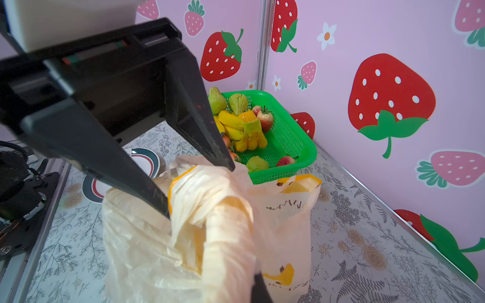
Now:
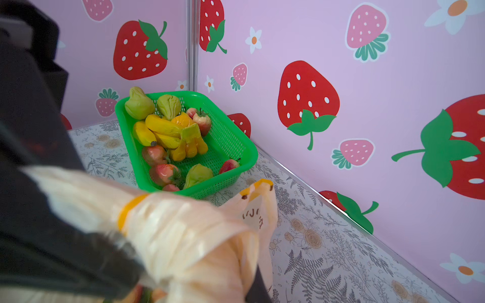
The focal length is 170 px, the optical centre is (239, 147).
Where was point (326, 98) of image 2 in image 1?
[415, 97]
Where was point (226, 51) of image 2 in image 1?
[295, 50]
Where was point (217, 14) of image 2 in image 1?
[290, 14]
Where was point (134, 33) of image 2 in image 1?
[217, 42]
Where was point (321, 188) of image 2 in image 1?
[397, 206]
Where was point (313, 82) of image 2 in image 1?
[397, 78]
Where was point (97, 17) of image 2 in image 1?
[193, 33]
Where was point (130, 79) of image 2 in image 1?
[211, 81]
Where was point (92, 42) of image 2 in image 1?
hidden
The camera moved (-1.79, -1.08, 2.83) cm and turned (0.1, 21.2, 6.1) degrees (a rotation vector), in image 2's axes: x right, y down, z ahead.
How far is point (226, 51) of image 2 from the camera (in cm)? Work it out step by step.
Same point in image 1: (295, 50)
Lens distortion: small, but non-square pixels can throw off triangulation
Depth by eye ≈ 59.1 cm
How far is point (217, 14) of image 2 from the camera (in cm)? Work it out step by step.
Same point in image 1: (290, 14)
Lens distortion: small, but non-square pixels can throw off triangulation
Depth by eye ≈ 56.6 cm
